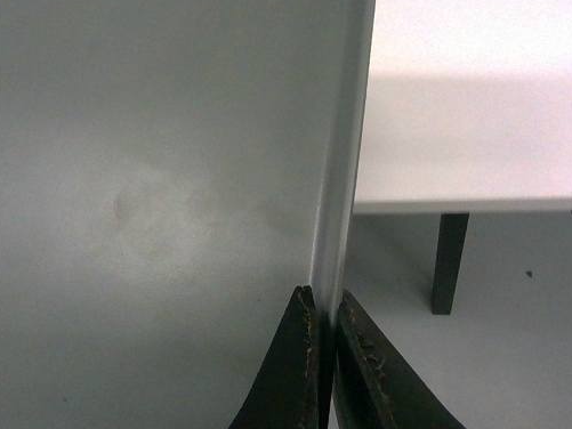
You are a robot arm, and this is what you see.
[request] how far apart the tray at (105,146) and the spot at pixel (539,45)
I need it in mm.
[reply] About 282 mm.
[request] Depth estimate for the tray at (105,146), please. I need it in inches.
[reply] I'd estimate 5.1 in.
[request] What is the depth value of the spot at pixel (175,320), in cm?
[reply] 11.4 cm.
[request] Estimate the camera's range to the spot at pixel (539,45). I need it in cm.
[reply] Looks like 29.1 cm.
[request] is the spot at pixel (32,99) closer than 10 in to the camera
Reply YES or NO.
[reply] YES.
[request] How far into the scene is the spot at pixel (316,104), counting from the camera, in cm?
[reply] It's roughly 12.1 cm from the lens.
